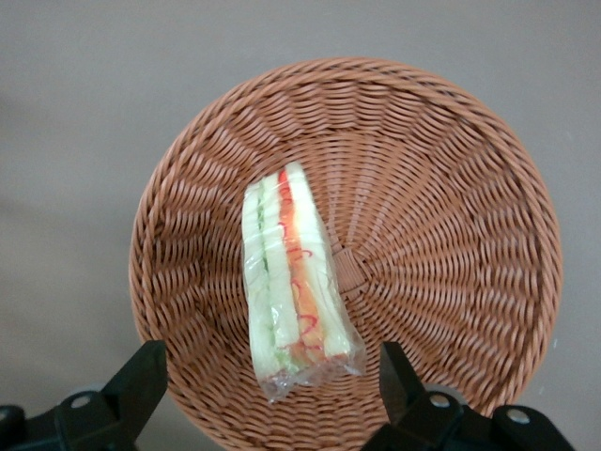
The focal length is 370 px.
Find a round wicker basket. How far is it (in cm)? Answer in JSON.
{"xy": [451, 188], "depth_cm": 28.2}
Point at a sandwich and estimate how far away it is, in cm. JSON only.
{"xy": [293, 282], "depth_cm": 19.8}
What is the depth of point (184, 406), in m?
0.26
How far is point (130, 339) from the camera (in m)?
0.31
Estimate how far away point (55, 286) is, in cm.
30.3
